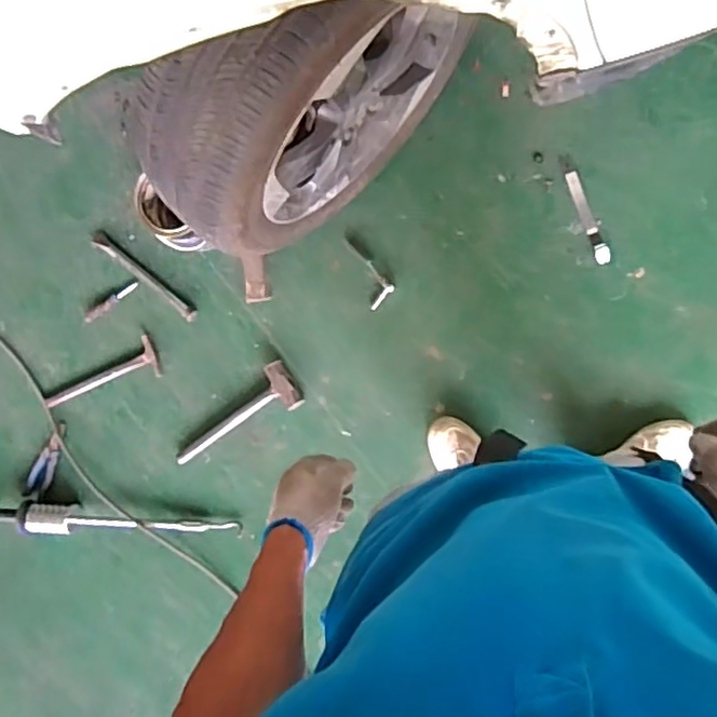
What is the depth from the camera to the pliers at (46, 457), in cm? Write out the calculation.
Opposite edges: (63, 424), (32, 499)
Actual size parallel to the image plane: about 19.5 cm
Size in pixels = sqrt((63 - 32)^2 + (499 - 424)^2) = 81 px
Focal length: about 680 px
Depth = focal length * actual size / size in pixels = 680 * 19.5 / 81 = 163.7 cm
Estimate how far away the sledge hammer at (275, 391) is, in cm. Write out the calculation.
Opposite edges: (176, 457), (302, 394)
Actual size parallel to the image plane: about 31.0 cm
Size in pixels = sqrt((302 - 176)^2 + (457 - 394)^2) = 141 px
Depth = focal length * actual size / size in pixels = 680 * 31.0 / 141 = 149.5 cm
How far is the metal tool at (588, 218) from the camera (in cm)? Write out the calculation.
Opposite edges: (568, 171), (606, 264)
Actual size parallel to the image plane: about 20.8 cm
Size in pixels = sqrt((606 - 568)^2 + (264 - 171)^2) = 100 px
Depth = focal length * actual size / size in pixels = 680 * 20.8 / 100 = 141.4 cm
